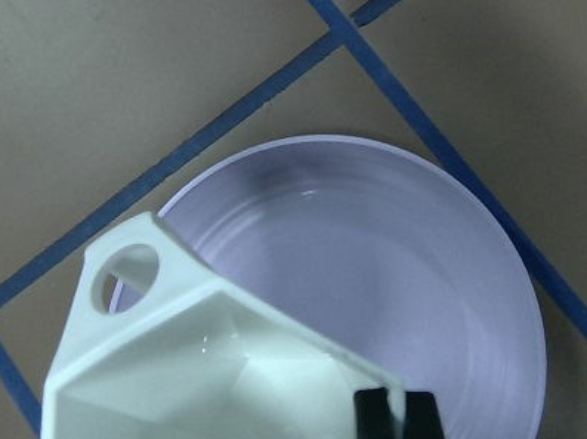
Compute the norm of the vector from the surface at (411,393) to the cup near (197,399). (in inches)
It comes to 3.0 in.
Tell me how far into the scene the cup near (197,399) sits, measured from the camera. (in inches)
About 8.1 in from the camera.
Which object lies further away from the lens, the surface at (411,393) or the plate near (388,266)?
Probably the plate near (388,266).
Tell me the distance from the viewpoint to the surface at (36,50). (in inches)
It's roughly 14.7 in from the lens.
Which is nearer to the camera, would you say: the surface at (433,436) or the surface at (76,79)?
The closer one is the surface at (433,436).
